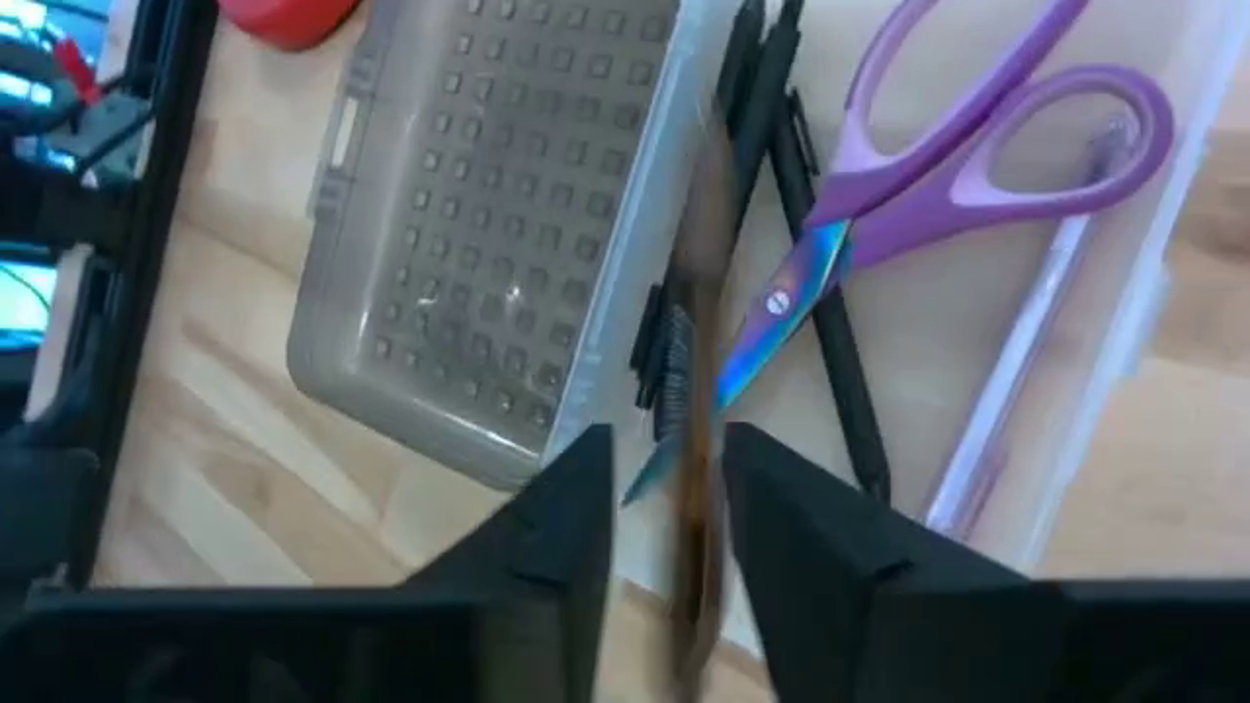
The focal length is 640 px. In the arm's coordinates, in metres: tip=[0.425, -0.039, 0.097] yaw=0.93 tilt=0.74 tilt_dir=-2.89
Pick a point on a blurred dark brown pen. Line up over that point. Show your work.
Blurred dark brown pen: pixel (700, 440)
Where the gripper would land: (846, 436)
Offset right in the picture: about -0.044 m
Offset up in the picture: about -0.003 m
Picture right, in the arm's axes = (cos(yaw), sin(yaw)) = (cos(0.93), sin(0.93)) = (0.598, 0.802)
Picture up, in the arm's axes = (-sin(yaw), cos(yaw)) = (-0.802, 0.598)
Move = offset right * picture right + offset up * picture up = -0.044 * (0.598, 0.802) + (-0.003) * (-0.802, 0.598) = (-0.024, -0.037) m
Goal = tip + move = (0.425, -0.039) + (-0.024, -0.037) = (0.401, -0.076) m
Length of the move = sqrt((-0.024)^2 + (-0.037)^2) = 0.044 m
Lined up to begin with (within 0.02 m)? 0.044 >= 0.02, so no
